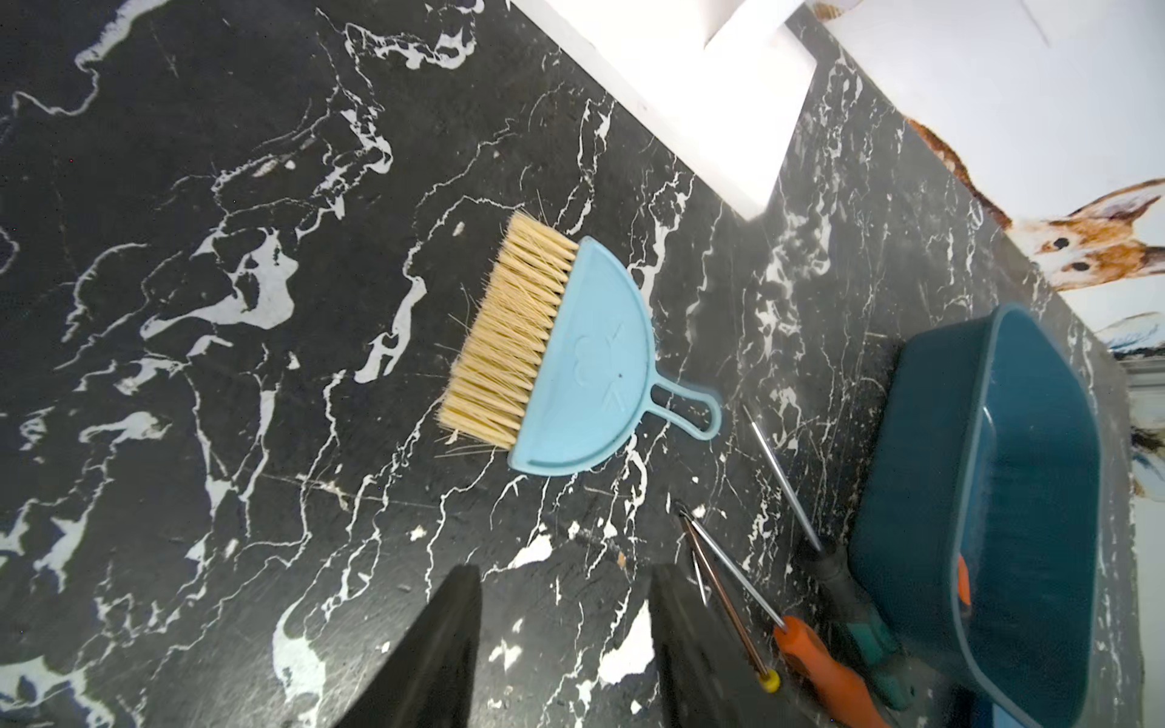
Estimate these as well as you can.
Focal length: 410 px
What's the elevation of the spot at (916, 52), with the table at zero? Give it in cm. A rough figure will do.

around 2 cm

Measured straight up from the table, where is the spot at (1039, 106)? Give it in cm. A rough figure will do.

around 6 cm

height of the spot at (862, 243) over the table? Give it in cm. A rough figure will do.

around 0 cm

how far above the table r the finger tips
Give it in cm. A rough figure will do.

around 11 cm

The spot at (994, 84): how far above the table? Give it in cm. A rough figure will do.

around 4 cm

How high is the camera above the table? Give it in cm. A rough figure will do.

around 20 cm

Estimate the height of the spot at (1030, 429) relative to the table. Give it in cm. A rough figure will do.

around 3 cm

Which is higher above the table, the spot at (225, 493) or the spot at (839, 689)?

the spot at (839, 689)

